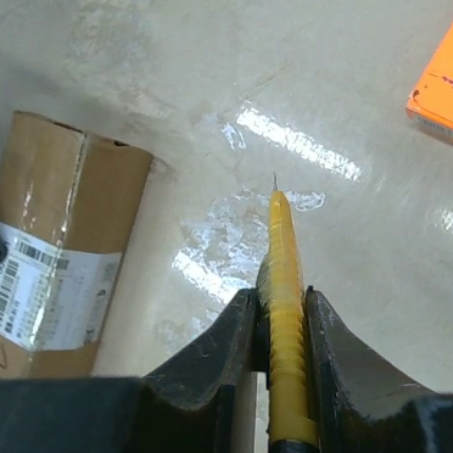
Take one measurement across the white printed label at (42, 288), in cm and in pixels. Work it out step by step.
True span ≈ 7.5 cm
Edges: (27, 348), (54, 246)
Apparent span = sqrt((54 - 27)^2 + (348 - 246)^2) = 106 px
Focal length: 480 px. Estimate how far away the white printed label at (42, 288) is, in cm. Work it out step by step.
Depth = focal length * true span / apparent span = 480 * 7.5 / 106 = 34.0 cm
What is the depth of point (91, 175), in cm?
32.1
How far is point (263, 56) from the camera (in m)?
0.352
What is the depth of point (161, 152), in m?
0.381
